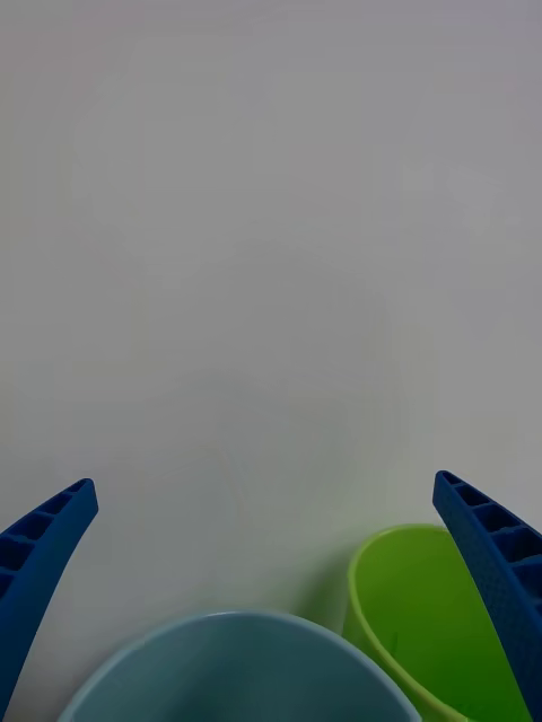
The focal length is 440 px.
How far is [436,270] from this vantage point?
0.299 metres

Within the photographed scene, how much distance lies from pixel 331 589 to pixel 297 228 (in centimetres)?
24.8

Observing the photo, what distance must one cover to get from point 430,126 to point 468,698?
41.4 centimetres

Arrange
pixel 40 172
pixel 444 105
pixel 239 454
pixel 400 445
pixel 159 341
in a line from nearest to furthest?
pixel 40 172 < pixel 159 341 < pixel 239 454 < pixel 444 105 < pixel 400 445

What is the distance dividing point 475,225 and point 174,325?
231 millimetres

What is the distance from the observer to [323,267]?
0.253 m

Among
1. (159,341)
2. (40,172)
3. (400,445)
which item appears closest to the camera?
(40,172)

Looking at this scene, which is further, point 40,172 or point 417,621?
point 417,621

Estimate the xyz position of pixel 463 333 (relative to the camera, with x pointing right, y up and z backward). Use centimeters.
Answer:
(14.6, 2.2, -33.2)

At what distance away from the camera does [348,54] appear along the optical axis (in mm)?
241

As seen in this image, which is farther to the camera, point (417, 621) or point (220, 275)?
point (417, 621)

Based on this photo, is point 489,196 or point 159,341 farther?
point 489,196

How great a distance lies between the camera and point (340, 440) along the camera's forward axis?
287 millimetres

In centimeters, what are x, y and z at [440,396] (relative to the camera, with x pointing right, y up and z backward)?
(13.2, -2.6, -34.0)

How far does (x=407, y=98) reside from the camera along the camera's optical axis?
0.266m

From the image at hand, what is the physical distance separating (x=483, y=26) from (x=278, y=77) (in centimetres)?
17.0

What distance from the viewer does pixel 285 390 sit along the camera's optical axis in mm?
248

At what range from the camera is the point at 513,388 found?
0.400 metres

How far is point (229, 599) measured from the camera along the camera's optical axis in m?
0.267

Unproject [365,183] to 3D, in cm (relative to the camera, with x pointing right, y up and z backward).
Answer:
(5.6, 10.6, -26.0)

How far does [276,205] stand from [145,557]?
194 millimetres

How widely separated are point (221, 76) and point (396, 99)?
0.373ft

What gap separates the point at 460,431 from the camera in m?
0.369
